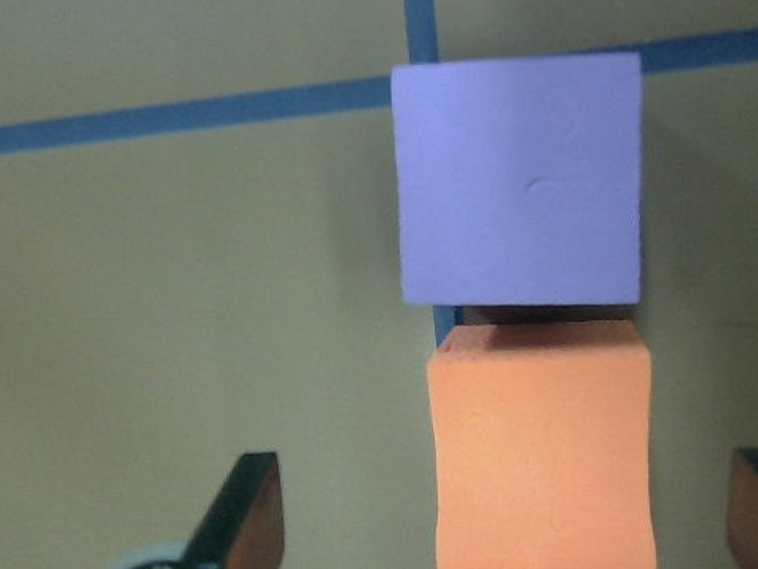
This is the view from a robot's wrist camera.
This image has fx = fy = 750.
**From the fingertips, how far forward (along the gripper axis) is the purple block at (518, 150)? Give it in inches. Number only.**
1.3

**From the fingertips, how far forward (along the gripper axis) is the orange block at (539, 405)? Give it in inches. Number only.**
1.3

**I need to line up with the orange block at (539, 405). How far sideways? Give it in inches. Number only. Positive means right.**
+0.4

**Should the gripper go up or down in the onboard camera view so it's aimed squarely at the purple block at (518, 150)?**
up

